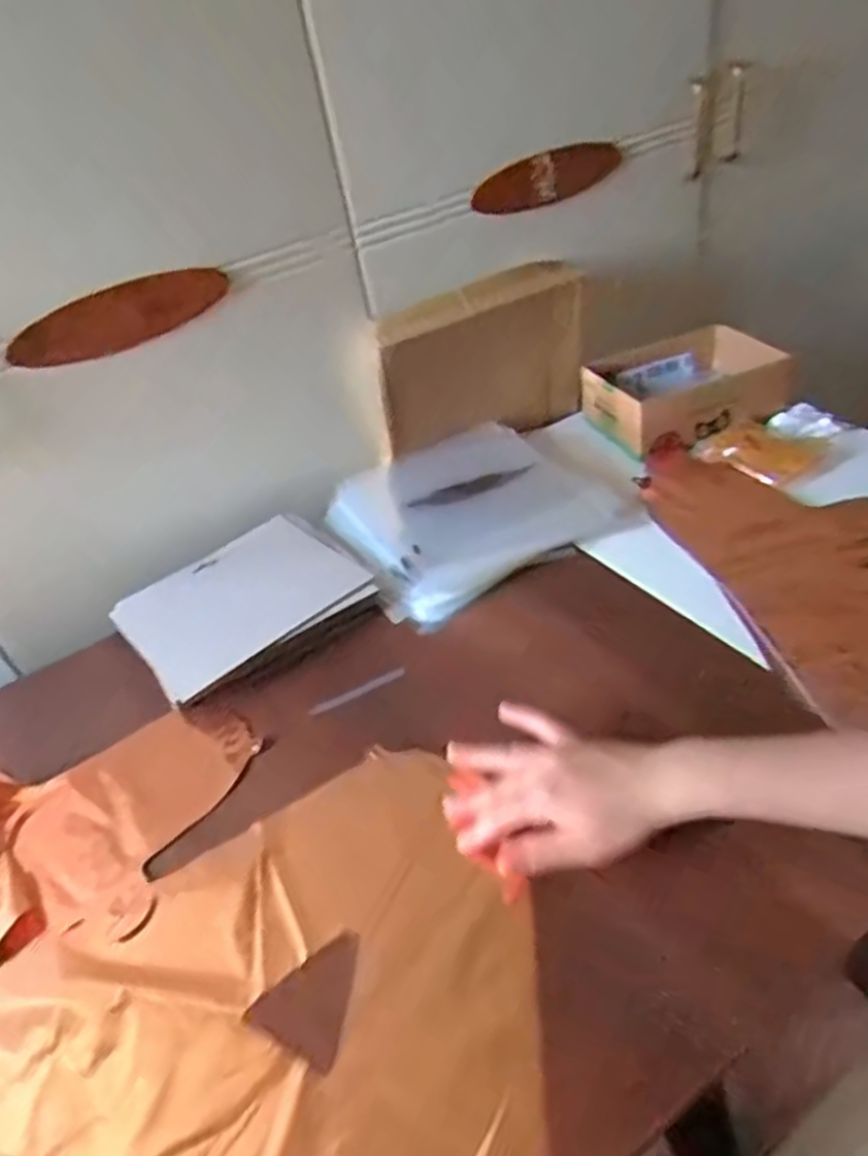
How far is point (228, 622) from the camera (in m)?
0.67
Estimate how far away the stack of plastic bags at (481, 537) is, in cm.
75.0
